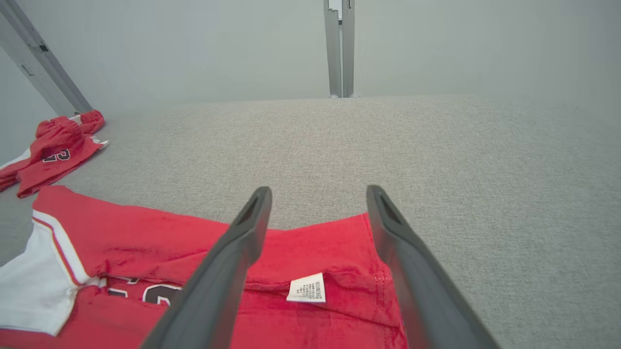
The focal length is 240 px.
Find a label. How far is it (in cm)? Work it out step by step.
Pixel: (305, 288)
Edge pixels: (289, 287), (324, 287)
Apparent size = 324 - 289 = 35 px
True size ≈ 2.6 cm
Distance = focal length × true size / apparent size = 240 × 2.6 / 35 = 17.8 cm
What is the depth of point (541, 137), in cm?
31.1
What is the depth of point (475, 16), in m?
0.57
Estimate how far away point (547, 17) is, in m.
0.54
